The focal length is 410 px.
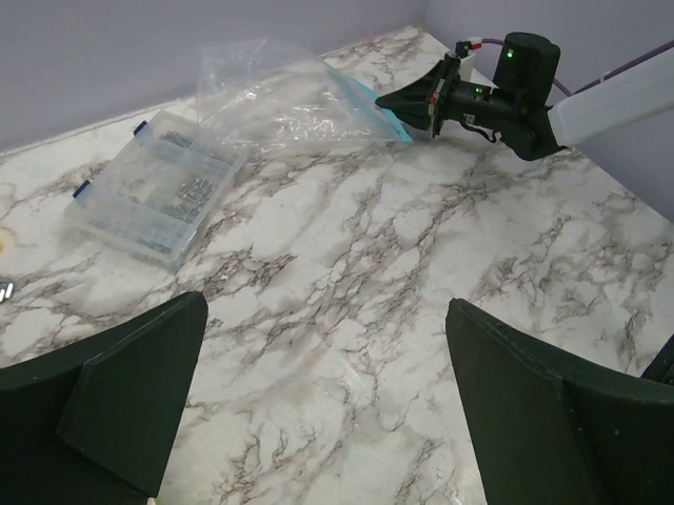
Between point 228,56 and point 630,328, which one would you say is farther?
point 228,56

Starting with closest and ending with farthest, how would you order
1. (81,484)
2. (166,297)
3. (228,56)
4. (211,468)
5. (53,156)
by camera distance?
(81,484) < (211,468) < (166,297) < (53,156) < (228,56)

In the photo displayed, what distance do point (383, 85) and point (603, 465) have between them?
0.76 meters

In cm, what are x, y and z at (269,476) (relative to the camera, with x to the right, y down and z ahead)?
(-6.7, 20.6, 38.6)

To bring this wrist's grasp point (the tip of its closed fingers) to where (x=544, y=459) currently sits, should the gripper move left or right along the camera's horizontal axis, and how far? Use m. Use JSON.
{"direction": "right", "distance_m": 0.046}

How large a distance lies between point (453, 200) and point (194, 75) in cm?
44.0

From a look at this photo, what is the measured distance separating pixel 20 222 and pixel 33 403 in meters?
0.53

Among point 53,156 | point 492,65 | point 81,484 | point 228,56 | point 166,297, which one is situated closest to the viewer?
point 81,484

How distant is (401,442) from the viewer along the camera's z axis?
1.385ft

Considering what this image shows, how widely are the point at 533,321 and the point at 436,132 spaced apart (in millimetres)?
308

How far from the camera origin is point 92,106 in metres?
0.56

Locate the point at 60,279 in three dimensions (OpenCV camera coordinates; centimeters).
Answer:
(-31.1, 2.4, 45.4)

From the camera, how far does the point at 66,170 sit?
1.744 feet

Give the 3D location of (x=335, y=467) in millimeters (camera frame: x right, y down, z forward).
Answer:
(-4, 205, 400)

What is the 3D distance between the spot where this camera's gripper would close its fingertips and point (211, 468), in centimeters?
31.5

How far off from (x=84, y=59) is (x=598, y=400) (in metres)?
0.64

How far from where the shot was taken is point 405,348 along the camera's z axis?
0.48 metres

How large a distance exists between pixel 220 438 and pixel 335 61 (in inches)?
25.73

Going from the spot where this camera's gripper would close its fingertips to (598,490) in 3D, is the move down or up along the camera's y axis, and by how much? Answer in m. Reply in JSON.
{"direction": "down", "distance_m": 0.019}

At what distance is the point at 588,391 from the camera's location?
68 millimetres

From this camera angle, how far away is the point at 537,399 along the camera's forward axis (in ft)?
0.27

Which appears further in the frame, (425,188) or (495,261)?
(425,188)

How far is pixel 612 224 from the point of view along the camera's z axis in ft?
2.12

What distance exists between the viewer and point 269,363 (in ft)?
1.45

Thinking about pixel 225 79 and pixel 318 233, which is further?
pixel 225 79

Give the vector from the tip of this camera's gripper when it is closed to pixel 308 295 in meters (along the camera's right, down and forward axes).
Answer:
(-0.032, 0.026, 0.345)

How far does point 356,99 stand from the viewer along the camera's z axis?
2.312 feet
